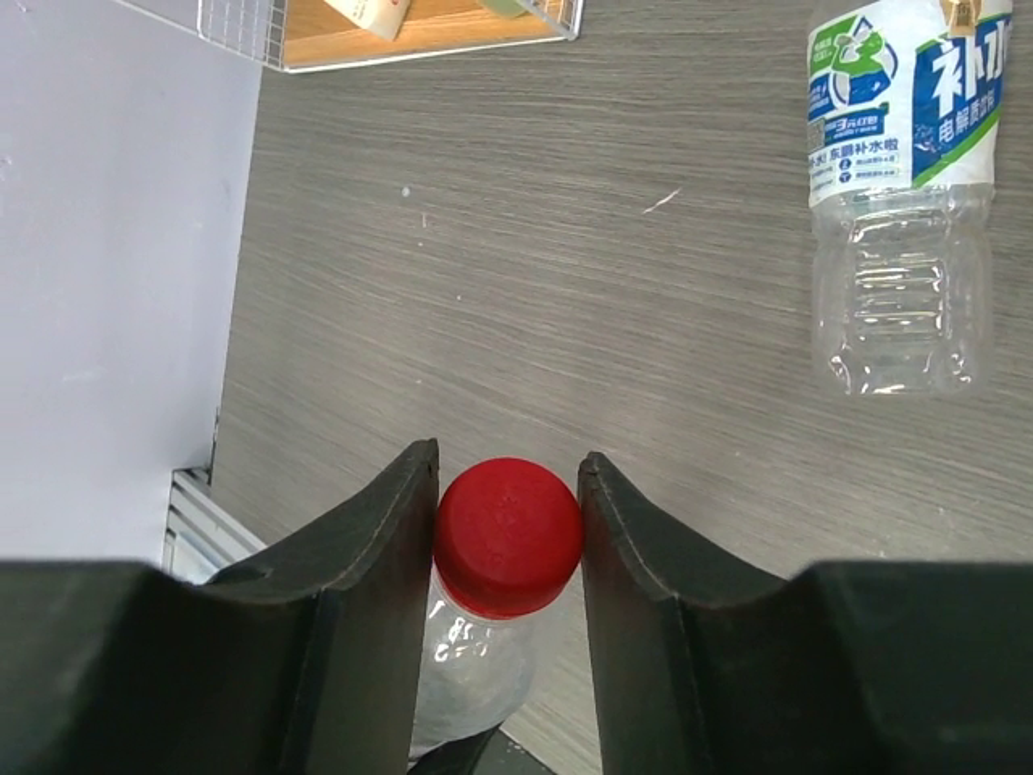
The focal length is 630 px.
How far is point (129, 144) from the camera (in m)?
0.568
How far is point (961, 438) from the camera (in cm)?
27.9
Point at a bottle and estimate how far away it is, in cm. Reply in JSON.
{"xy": [906, 76], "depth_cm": 22.8}
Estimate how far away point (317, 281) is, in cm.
54.2
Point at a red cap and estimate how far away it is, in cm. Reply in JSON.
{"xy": [507, 528], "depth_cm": 12.8}
